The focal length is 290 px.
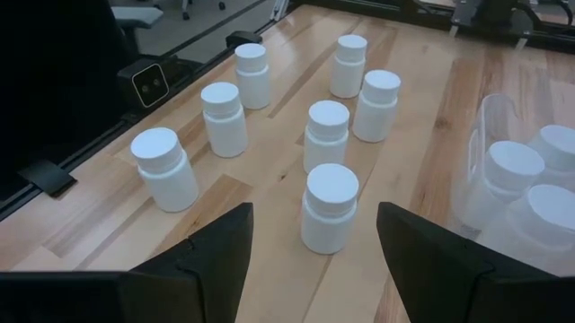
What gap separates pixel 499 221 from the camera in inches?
8.19

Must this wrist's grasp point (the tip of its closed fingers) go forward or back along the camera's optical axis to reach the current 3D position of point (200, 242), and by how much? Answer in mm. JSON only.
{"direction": "back", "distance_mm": 37}

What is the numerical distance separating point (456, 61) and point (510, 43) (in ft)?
0.426

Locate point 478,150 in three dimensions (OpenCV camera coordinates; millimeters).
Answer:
(149, -11, 226)

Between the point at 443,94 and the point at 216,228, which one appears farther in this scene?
the point at 443,94

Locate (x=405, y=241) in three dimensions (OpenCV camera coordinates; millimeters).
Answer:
(34, 22, 85)

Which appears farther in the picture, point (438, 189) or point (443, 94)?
point (443, 94)

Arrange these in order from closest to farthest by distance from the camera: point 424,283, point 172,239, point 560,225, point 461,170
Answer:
1. point 424,283
2. point 560,225
3. point 172,239
4. point 461,170

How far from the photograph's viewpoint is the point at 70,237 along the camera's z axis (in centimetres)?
24.9

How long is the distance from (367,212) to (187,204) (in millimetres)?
164

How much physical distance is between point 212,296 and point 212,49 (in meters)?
2.363

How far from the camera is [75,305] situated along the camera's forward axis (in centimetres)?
3.6

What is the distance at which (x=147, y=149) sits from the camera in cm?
22.2

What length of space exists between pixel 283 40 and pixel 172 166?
0.360m

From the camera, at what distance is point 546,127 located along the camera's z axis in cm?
23.4

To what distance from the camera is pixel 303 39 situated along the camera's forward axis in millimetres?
511

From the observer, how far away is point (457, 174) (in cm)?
29.9

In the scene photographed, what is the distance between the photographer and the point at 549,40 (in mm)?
480

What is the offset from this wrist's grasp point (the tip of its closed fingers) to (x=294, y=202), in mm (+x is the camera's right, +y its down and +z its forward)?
(-4, 17, 165)

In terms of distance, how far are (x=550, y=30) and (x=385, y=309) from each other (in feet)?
1.883

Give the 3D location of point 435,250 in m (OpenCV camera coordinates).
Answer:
(0.036, 0.021, 0.071)

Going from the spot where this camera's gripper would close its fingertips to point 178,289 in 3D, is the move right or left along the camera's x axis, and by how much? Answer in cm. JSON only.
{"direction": "left", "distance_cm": 3.0}

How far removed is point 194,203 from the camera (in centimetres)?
27.4

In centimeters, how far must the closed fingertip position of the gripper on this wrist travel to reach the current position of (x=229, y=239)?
4.1

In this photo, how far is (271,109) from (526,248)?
284mm

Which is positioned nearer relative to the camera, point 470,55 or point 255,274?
point 255,274

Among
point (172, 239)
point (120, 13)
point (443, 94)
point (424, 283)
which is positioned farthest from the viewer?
point (120, 13)
